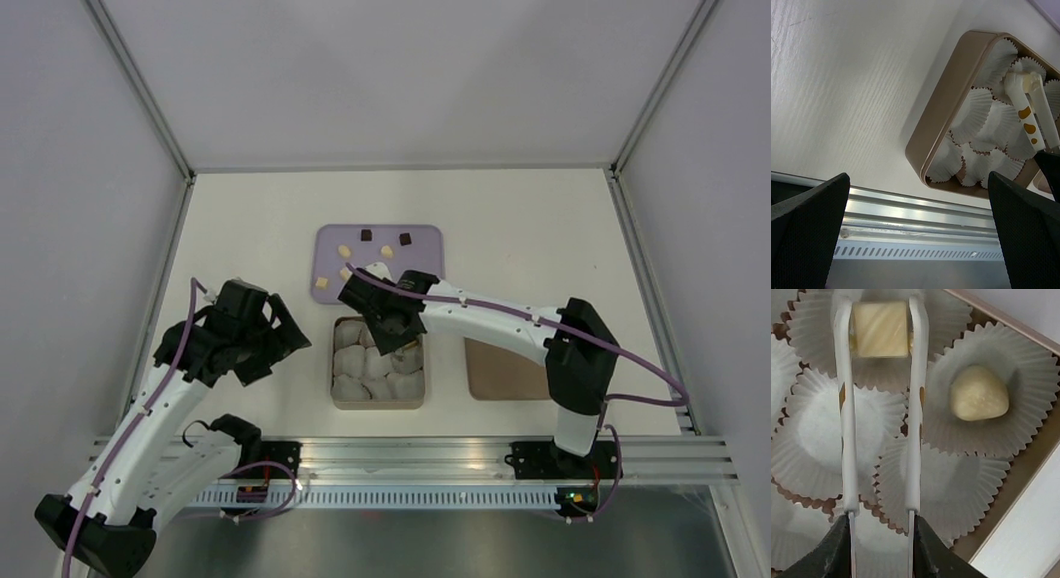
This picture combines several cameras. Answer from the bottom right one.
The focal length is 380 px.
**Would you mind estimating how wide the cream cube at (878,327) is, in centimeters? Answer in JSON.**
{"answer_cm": 2.6}

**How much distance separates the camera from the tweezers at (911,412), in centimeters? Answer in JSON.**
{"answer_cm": 15.2}

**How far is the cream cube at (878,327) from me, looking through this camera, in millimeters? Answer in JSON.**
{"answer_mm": 166}

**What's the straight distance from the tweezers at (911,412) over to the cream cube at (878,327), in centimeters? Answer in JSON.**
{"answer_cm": 4.4}

